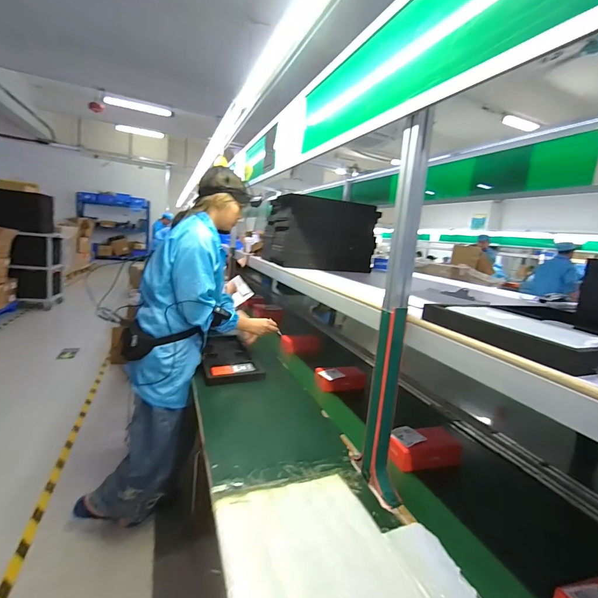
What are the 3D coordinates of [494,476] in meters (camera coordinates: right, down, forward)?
(0.583, 0.529, 0.981)

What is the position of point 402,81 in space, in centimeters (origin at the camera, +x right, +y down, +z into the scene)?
(37.4, -78.9, 113.5)

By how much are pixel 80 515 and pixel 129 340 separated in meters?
0.841

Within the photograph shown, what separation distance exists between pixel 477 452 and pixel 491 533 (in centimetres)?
21.6

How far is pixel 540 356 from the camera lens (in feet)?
1.624

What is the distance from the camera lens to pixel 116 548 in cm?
138.8

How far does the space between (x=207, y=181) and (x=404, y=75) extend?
34.47 inches

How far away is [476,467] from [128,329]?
1294 mm

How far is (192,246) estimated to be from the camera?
121.1 centimetres

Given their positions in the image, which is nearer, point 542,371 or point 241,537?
point 542,371

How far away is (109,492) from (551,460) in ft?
5.733

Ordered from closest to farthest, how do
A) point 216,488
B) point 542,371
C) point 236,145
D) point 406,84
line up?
point 542,371
point 216,488
point 406,84
point 236,145

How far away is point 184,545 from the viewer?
133.4 centimetres

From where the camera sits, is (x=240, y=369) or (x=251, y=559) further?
(x=240, y=369)

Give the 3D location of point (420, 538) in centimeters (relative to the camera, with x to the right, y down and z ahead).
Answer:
(23.8, 47.0, 65.3)

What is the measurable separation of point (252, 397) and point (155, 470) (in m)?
0.499

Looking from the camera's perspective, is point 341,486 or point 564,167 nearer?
point 341,486

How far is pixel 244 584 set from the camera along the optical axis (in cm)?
54.9

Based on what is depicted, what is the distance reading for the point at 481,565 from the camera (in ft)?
2.153

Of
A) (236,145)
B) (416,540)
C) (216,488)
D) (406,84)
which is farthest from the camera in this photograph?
(236,145)

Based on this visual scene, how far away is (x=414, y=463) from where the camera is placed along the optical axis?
0.869 m

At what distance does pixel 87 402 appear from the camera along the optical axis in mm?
2386

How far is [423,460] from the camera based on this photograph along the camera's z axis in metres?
0.873
